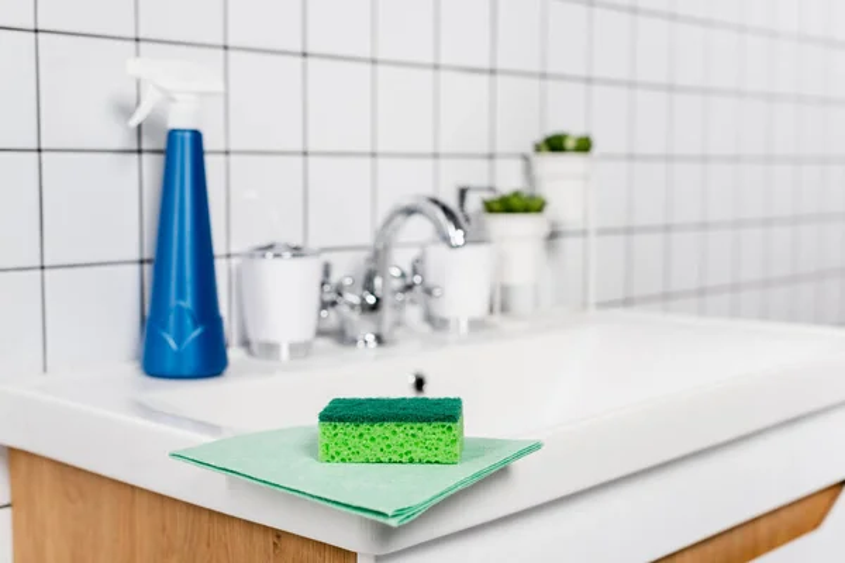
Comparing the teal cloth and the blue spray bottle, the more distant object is the blue spray bottle.
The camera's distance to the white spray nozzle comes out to 1.50 m.
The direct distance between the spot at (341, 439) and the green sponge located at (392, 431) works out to 0.04 m.
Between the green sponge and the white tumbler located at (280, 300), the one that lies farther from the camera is the white tumbler.
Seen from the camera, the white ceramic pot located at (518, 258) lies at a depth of 1.91 m.
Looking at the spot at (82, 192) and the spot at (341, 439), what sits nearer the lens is the spot at (341, 439).
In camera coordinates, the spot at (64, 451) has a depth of 1.38 m.
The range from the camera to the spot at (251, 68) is 1.65 m.
